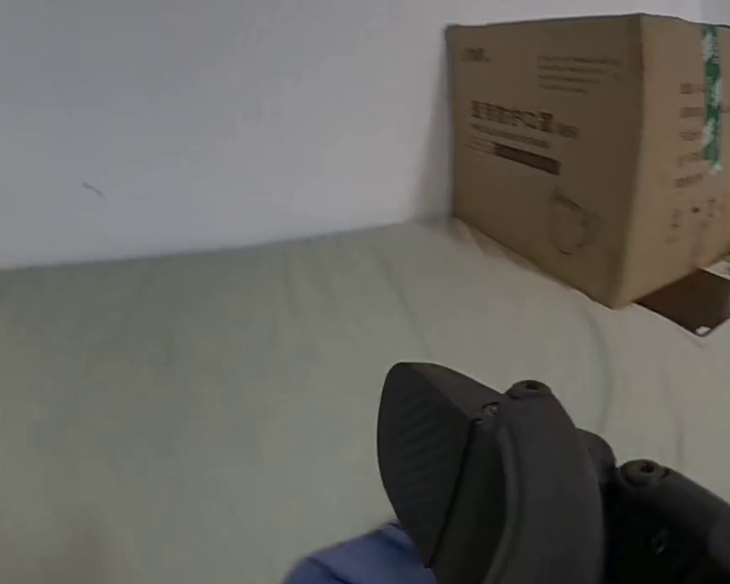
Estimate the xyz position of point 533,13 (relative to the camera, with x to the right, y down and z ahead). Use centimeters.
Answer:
(55.0, -73.9, 122.7)

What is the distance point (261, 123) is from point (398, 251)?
43.1 centimetres

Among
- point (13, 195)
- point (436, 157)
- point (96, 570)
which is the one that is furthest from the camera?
point (436, 157)

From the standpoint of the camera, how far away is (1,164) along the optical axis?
825 millimetres

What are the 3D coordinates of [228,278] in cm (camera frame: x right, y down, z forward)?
(-27.3, -2.3, 95.4)

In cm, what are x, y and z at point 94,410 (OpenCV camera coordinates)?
(-34.0, 17.7, 57.0)

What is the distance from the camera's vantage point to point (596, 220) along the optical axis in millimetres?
865

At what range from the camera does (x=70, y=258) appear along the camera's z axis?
38.95 inches

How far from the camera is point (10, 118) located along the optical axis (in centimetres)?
79.1

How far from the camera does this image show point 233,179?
106.7 cm

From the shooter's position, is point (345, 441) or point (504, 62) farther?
point (504, 62)

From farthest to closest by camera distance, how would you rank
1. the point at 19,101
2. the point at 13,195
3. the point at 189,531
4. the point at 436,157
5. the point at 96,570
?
1. the point at 436,157
2. the point at 13,195
3. the point at 19,101
4. the point at 189,531
5. the point at 96,570

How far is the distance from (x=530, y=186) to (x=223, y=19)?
0.771m

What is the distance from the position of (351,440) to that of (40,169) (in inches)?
34.39

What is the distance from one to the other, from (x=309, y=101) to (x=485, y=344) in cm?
67.8

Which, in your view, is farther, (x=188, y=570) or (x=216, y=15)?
(x=216, y=15)

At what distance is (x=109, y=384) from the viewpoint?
0.623 m

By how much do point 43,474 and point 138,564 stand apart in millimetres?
173

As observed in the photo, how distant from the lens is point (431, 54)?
1144mm

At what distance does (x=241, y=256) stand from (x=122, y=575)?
77.7cm

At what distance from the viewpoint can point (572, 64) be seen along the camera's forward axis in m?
0.808

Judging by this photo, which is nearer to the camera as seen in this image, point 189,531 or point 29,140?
point 189,531

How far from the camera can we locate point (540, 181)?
3.243 feet
